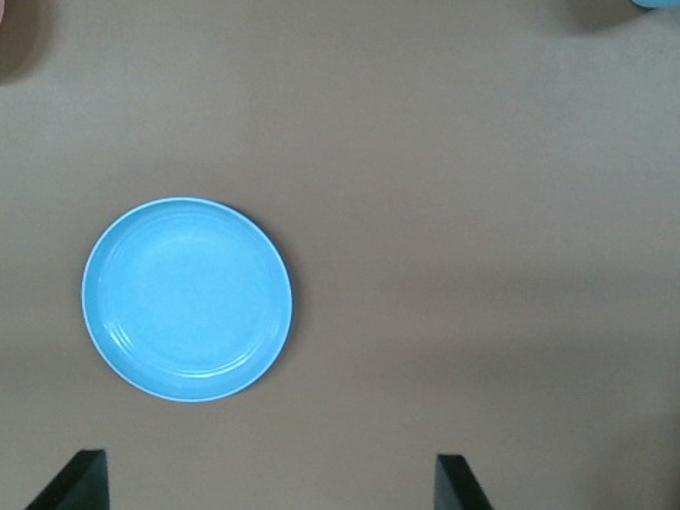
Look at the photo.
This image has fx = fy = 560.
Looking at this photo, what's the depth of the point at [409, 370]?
Around 22.1 in

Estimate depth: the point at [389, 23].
Around 19.8 in

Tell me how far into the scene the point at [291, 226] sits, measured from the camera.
Around 20.9 in

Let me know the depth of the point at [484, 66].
Around 20.2 in

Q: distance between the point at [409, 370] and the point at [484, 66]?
Around 11.7 in

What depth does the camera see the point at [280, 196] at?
Around 20.7 in

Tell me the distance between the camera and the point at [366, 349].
Around 21.9 in

